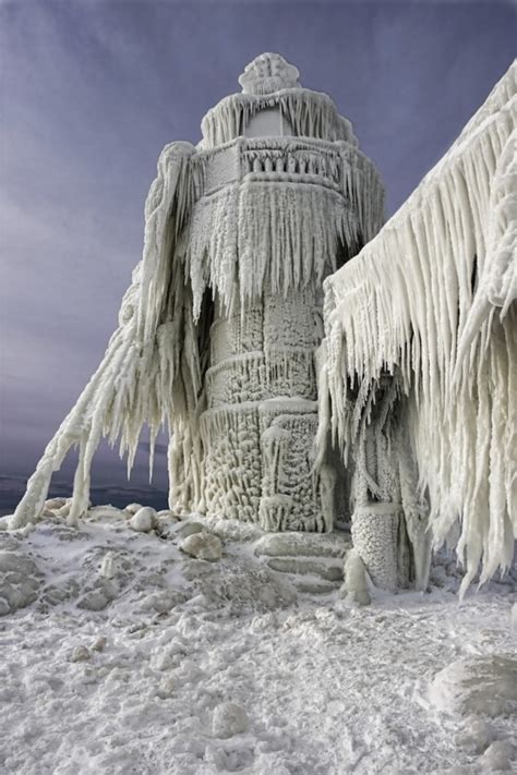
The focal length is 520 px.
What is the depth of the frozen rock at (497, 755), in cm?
270.9
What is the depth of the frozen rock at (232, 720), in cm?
322.1
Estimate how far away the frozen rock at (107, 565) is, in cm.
613.7
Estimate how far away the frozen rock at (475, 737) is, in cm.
293.6
